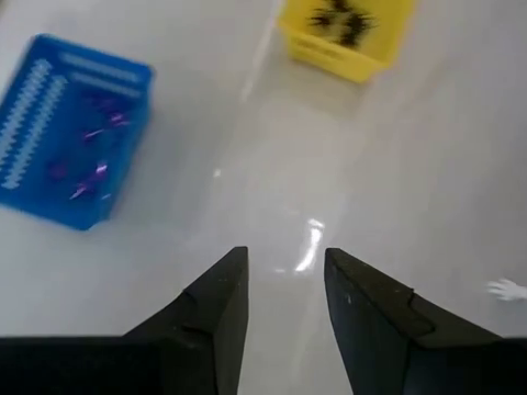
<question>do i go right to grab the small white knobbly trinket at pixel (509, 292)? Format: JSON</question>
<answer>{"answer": true}</answer>
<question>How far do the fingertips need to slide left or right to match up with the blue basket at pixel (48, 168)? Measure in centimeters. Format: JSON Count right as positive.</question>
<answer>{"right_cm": -21.1}</answer>
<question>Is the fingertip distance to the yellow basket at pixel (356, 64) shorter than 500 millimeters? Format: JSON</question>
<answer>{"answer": true}</answer>
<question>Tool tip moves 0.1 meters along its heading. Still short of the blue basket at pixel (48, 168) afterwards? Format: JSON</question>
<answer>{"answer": true}</answer>
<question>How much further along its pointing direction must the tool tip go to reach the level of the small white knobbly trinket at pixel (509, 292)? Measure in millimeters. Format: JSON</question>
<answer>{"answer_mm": 193}</answer>
